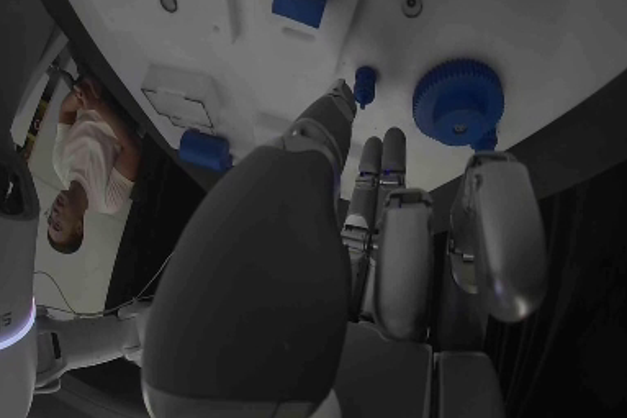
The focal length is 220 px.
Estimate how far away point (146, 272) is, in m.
1.002
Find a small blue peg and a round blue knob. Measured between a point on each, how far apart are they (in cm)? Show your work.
Small blue peg: at (364, 86), depth ≈ 12.9 cm
Round blue knob: at (455, 100), depth ≈ 11.1 cm
Difference in the image plane ≈ 5.4 cm
Depth difference = 12.9 - 11.1 = 1.8 cm
Distance = √(difference in the image plane² + depth difference²) = √(5.4² + 1.8²) = 5.7 cm
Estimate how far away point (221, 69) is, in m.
0.157
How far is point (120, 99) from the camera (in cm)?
23.3
